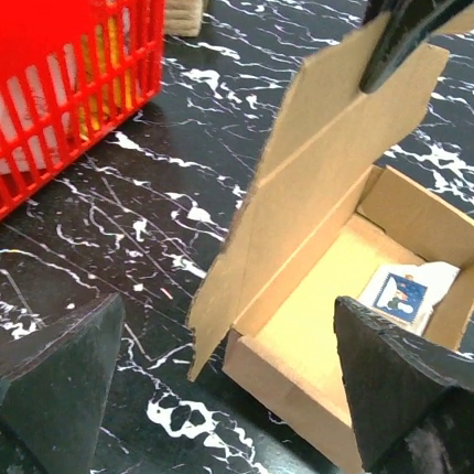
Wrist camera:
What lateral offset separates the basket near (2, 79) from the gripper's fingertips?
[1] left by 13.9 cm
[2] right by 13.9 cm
1
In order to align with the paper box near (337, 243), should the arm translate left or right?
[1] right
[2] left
1
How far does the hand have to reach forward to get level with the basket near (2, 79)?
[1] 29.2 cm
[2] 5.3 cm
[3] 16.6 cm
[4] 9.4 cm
3
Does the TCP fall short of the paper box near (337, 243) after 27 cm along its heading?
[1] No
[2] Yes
1
